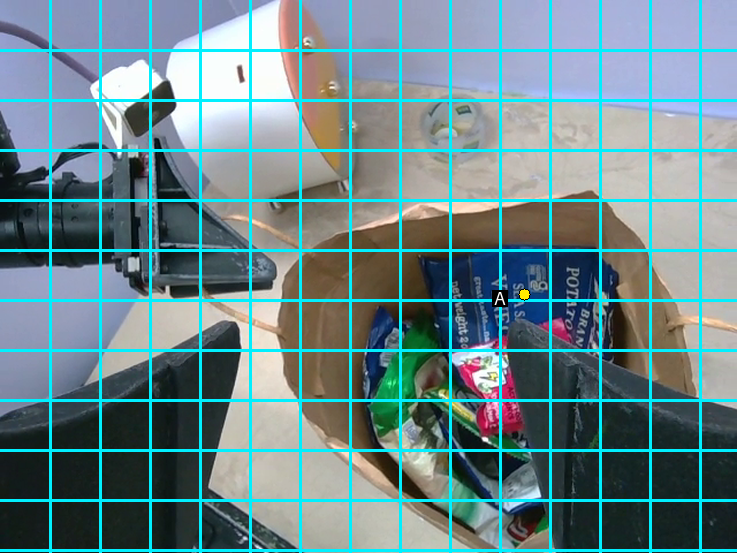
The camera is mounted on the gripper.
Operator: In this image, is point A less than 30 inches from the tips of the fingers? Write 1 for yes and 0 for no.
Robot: 1
